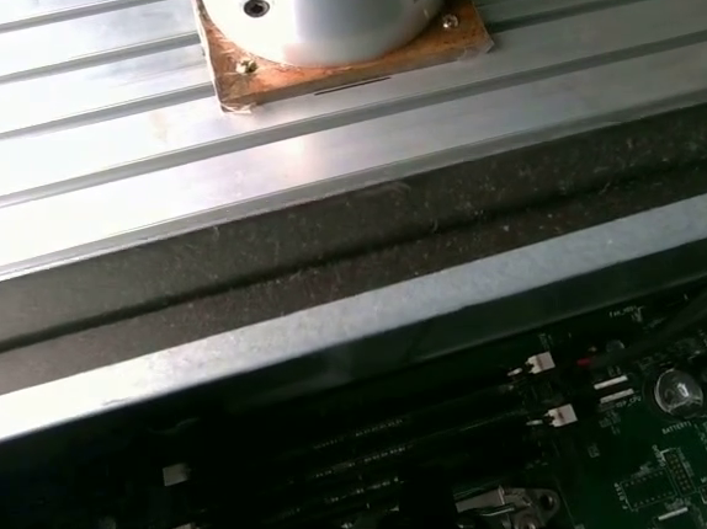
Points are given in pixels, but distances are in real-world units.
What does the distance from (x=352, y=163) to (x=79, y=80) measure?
0.168 meters

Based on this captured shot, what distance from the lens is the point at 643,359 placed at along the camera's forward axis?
0.203 metres

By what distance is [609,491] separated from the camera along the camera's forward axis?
0.186m

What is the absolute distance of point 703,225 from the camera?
0.205 feet

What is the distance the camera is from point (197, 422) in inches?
7.37

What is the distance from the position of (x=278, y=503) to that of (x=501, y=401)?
0.313ft

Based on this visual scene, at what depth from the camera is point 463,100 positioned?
27.4cm

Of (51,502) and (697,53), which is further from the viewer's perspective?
(697,53)

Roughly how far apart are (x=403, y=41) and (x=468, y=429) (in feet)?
0.687

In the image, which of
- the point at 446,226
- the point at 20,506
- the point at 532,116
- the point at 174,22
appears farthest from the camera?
the point at 174,22

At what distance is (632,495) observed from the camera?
0.609ft

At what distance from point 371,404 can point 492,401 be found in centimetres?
4.9

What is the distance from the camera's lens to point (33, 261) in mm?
246

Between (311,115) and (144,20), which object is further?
(144,20)

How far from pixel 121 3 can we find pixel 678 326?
35.6 centimetres

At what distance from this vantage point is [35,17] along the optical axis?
0.301 metres

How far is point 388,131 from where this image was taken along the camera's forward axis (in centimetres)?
26.8

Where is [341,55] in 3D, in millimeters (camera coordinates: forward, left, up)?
(266, 6, 114)

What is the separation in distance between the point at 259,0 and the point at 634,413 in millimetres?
266

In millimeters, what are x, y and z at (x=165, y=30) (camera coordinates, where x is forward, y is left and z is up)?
(296, 114, 142)

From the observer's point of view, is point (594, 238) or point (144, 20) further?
point (144, 20)

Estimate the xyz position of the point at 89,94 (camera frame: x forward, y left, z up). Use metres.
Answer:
(0.280, 0.151, 0.098)

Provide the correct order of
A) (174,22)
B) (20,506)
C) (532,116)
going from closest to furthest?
(20,506) < (532,116) < (174,22)
